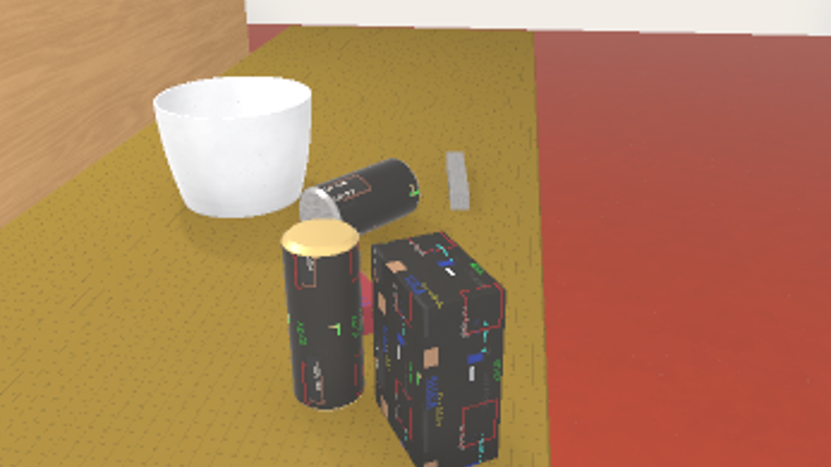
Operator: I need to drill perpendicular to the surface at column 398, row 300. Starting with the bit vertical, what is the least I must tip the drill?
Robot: About 89°
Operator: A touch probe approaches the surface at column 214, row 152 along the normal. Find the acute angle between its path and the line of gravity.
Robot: About 84°
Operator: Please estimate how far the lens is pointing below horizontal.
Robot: About 26°
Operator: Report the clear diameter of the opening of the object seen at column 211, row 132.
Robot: About 171 mm
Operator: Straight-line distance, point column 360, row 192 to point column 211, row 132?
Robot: About 171 mm
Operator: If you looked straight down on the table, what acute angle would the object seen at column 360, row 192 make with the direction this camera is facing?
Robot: About 43°
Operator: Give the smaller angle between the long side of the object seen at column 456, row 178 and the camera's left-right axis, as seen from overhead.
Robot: About 90°
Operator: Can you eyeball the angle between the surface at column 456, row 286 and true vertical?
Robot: About 89°
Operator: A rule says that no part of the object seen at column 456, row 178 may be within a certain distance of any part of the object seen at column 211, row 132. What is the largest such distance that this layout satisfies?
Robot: About 170 mm
